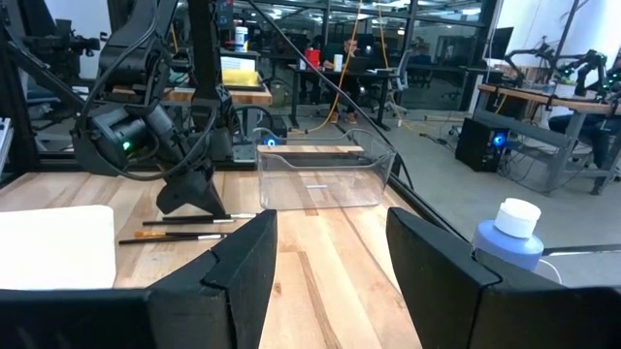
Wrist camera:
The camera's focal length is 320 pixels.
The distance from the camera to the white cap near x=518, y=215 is 24.4 centimetres.
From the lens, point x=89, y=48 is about 155.2 centimetres away.
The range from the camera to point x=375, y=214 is 56.1 centimetres.
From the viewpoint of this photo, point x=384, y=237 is 49.9 centimetres away.
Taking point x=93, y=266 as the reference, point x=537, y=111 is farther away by 281.6 centimetres.
